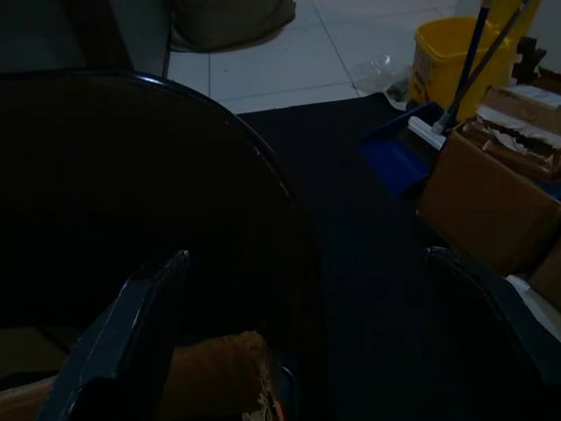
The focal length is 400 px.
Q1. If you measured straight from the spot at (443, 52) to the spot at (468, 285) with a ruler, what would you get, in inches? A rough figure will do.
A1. around 52 in

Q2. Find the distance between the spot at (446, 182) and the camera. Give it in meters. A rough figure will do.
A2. around 0.88 m

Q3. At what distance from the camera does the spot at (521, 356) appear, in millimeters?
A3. around 71 mm

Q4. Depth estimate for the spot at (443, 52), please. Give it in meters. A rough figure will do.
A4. around 1.21 m

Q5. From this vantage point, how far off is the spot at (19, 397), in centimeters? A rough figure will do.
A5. around 26 cm

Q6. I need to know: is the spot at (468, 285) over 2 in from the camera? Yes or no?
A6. yes

